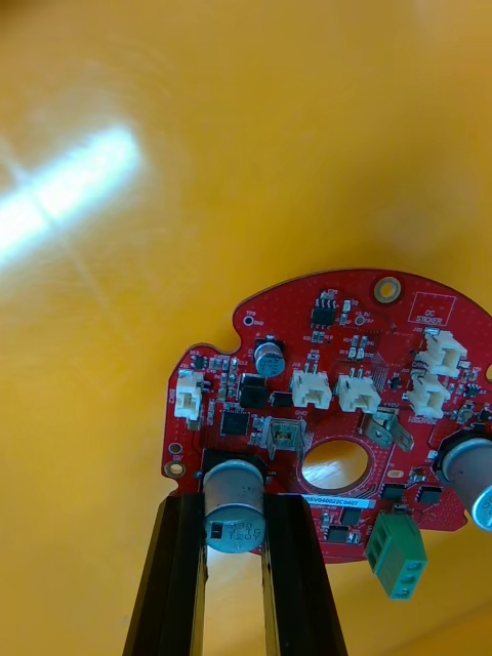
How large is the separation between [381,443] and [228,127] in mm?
97

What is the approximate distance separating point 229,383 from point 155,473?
0.182 ft

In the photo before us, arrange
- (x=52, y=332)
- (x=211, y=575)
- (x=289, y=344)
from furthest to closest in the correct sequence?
(x=211, y=575) → (x=52, y=332) → (x=289, y=344)

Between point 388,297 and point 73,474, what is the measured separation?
117 millimetres

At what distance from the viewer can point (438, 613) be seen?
16.2 centimetres

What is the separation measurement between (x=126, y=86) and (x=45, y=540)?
152 millimetres

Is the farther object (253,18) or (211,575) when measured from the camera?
(211,575)

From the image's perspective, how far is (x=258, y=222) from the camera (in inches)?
4.67

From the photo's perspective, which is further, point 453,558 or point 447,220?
point 453,558

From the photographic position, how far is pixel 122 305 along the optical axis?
0.403 feet

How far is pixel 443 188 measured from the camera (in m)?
0.118

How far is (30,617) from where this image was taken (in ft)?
0.500

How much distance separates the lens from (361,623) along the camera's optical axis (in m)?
0.162

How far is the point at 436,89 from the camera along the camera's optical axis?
11.1 centimetres

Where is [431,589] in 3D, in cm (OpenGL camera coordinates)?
(7.8, -10.8, -15.9)

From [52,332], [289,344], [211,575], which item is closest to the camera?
[289,344]

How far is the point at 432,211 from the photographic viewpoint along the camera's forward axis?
0.394 feet

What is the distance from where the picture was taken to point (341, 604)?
0.521 feet

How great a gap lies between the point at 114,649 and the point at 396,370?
0.159 m

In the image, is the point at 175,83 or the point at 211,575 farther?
the point at 211,575

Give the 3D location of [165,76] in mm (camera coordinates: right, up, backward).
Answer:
(-19, 65, -107)

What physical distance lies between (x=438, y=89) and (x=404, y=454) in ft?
0.337

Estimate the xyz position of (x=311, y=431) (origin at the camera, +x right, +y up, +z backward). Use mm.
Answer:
(21, -31, -111)
